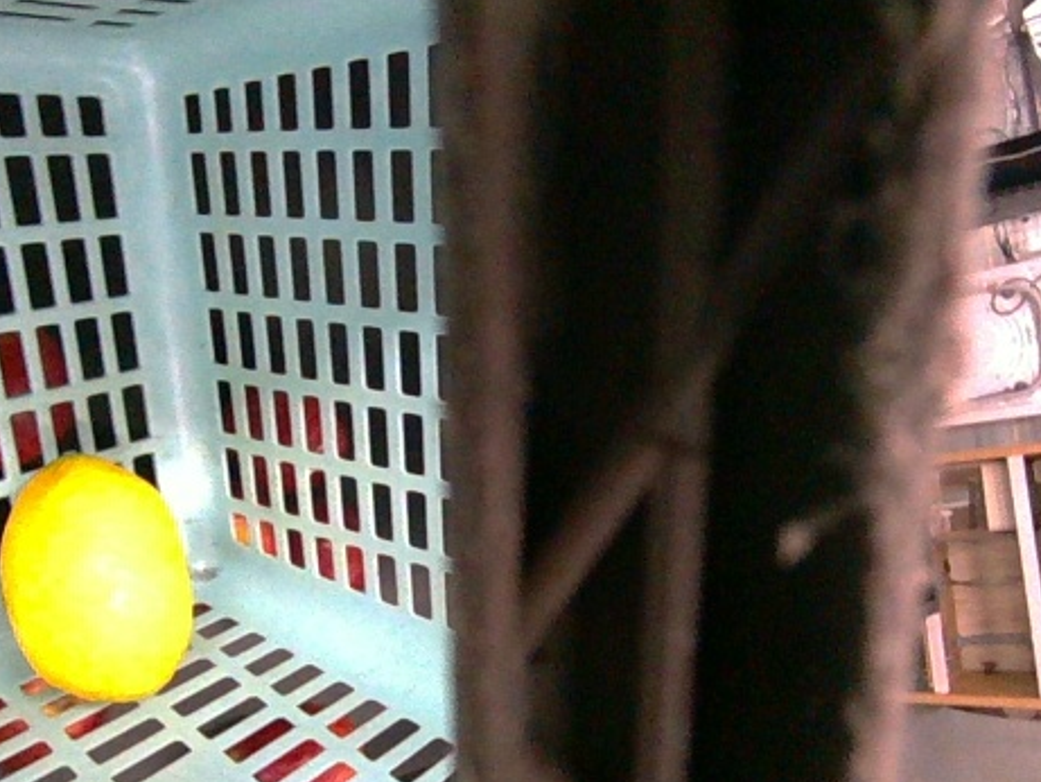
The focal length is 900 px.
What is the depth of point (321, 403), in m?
0.30
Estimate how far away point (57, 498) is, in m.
0.29
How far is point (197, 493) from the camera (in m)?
0.35
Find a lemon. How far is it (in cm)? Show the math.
Position in the image: (93, 577)
Edge pixels: (92, 454), (100, 700)
Size in pixels = sqrt((100 - 92)^2 + (700 - 454)^2) = 246 px
Real size ≈ 8.0 cm
Distance = focal length * real size / size in pixels = 900 * 8.0 / 246 = 29.3 cm
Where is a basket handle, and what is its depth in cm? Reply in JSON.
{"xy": [319, 317], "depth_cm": 29.1}
